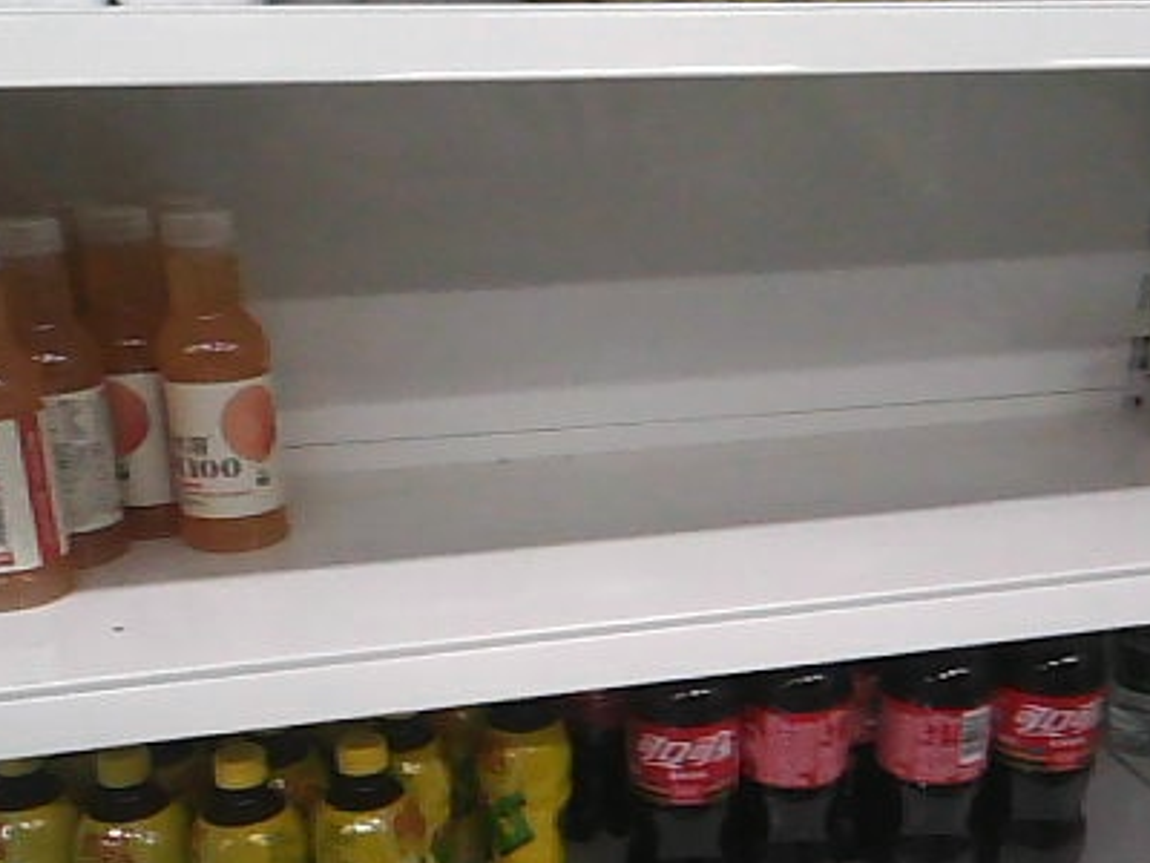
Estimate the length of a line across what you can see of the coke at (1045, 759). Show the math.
Actual size ≈ 6.9 cm
Edge pixels: (994, 752), (1090, 767)
Apparent size = √((1090 - 994)² + (767 - 752)²) = 97 px
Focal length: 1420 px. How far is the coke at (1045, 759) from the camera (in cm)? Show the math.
Distance from the camera = focal length · actual size / apparent size = 1420 · 6.9 / 97 = 101.0 cm
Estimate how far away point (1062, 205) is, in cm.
107.5
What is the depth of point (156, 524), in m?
0.88
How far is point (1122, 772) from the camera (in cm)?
119.5
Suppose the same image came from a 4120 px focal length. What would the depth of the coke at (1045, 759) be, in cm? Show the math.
Distance from the camera = focal length · actual size / apparent size = 4120 · 6.9 / 97 = 293.1 cm
